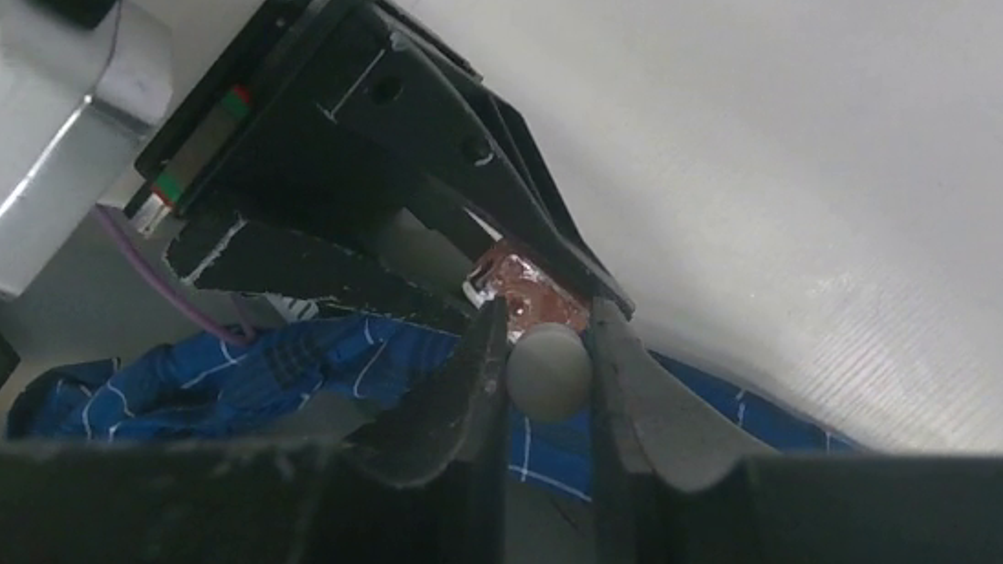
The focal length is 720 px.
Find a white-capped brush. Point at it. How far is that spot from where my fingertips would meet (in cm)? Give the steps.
Where the fingertips would meet: at (552, 313), depth ~ 14.9 cm
White-capped brush: at (550, 372), depth ~ 12.4 cm
Ahead = object depth - fingertip depth = 12.4 - 14.9 = -2.5 cm
Right of the fingertips ~ 0.0 cm
Down from the fingertips ~ 0.7 cm
Distance = sqrt(ahead**2 + right**2 + down**2) = sqrt((-2.5)**2 + 0.0**2 + 0.7**2) = 2.6 cm
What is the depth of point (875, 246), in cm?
44.6
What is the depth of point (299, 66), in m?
0.14
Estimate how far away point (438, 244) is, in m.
0.22
